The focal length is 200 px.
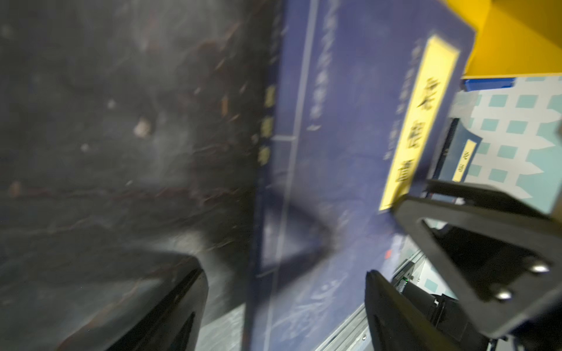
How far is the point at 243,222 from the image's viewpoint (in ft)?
0.355

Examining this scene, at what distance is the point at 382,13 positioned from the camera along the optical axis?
73 mm

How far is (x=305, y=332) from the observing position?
12.5 centimetres

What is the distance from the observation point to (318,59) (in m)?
0.064

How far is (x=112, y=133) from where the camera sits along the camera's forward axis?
63mm

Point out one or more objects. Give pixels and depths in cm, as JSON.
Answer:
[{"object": "top navy book", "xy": [349, 121], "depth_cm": 8.1}]

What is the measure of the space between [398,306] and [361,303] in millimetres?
118

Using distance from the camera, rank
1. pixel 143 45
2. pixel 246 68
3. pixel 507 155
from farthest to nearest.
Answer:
pixel 507 155 > pixel 246 68 > pixel 143 45

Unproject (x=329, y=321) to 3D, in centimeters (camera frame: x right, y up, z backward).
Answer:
(3.3, -10.2, -14.1)

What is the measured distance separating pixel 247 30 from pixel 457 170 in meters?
0.546

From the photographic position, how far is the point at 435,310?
358 millimetres

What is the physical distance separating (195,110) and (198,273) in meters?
0.068

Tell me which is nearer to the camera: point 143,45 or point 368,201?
point 143,45

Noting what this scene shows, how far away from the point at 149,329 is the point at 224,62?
9.1 cm

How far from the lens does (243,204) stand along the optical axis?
10.5 centimetres

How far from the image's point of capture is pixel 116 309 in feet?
0.254

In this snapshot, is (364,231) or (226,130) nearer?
(226,130)

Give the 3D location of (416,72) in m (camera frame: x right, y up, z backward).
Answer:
(0.067, 0.046, -0.099)
